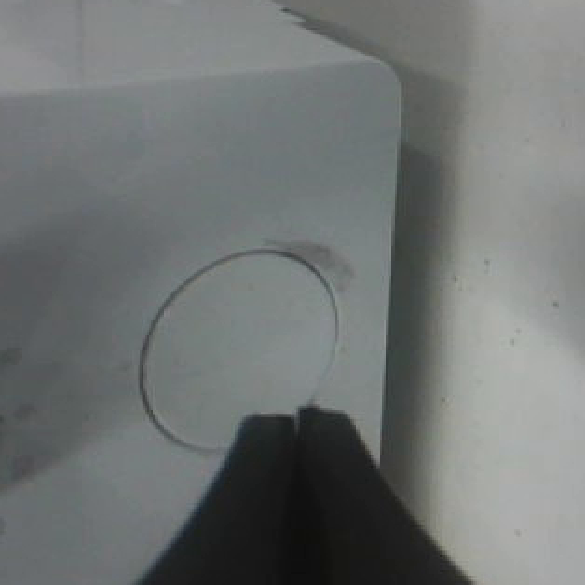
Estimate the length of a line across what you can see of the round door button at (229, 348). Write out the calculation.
Real size ≈ 3.7 cm
Opposite edges: (140, 391), (337, 297)
Size in the image = √((337 - 140)² + (391 - 297)²) = 218 px
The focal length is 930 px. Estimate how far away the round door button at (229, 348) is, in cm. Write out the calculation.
Depth = focal length · real size / size in the image = 930 · 3.7 / 218 = 15.8 cm
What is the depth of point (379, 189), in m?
0.157
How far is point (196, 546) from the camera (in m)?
0.084
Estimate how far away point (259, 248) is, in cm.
14.9
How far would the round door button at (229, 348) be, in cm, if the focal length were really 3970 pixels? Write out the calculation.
Depth = focal length · real size / size in the image = 3970 · 3.7 / 218 = 67.4 cm
